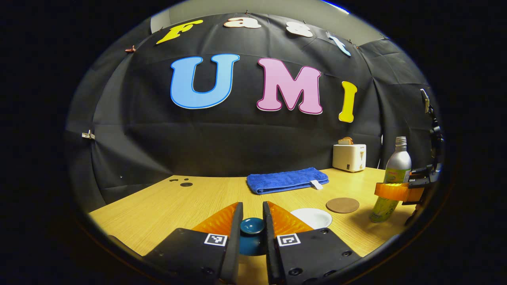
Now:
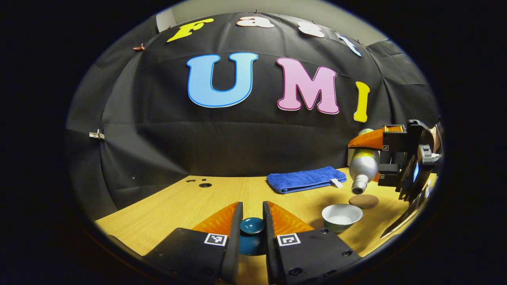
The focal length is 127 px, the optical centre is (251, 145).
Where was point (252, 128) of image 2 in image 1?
[231, 129]
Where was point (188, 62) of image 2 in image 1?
[172, 64]
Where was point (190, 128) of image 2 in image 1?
[173, 129]
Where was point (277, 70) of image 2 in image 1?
[258, 70]
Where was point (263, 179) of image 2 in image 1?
[244, 179]
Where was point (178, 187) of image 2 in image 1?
[161, 186]
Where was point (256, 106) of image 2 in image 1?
[236, 107]
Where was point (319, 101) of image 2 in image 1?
[300, 101]
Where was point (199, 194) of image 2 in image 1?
[181, 193]
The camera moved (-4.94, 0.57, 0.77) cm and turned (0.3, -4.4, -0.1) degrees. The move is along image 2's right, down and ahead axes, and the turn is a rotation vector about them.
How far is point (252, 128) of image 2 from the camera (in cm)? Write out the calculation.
Same point in image 1: (231, 129)
Lens distortion: small
With the camera's turn undone = (231, 129) rotated by (-0.3, 4.4, 0.1) degrees = (241, 130)
Disparity in x = 241 - 252 = -11 px
Pixels from centre = 241 - 251 = -10 px
Depth = (focal length * move right - pixels from centre * move ahead) / disparity = (127 * (-4.94) - (-10) * 0.77) / (-11) = (-627.38 - (-7.7)) / (-11) = -619.68 / (-11) = 56.3 cm
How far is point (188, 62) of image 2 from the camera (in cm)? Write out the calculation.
Same point in image 1: (172, 64)
Lens distortion: too large to triangulate
Depth ~ 43.4 cm
